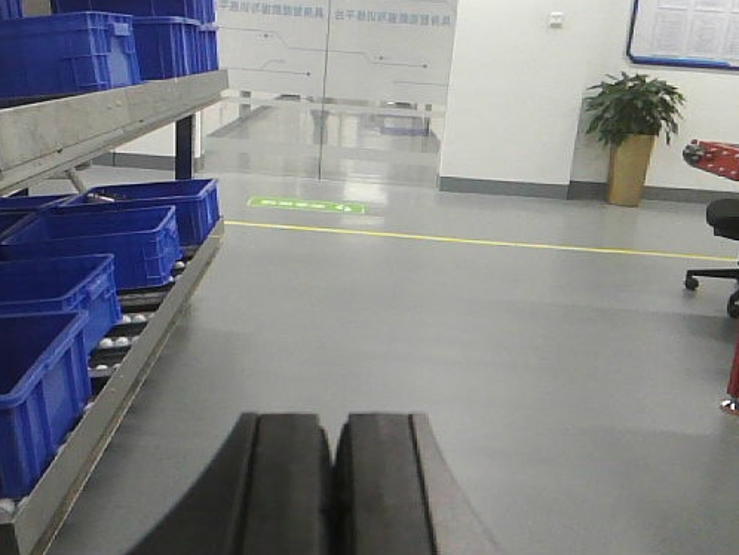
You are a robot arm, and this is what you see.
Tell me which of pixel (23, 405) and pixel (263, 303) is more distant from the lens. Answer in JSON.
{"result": "pixel (263, 303)"}

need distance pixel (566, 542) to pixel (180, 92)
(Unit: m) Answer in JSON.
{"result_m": 1.44}

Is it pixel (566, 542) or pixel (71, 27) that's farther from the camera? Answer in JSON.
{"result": "pixel (566, 542)"}

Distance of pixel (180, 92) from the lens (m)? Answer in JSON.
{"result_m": 1.89}

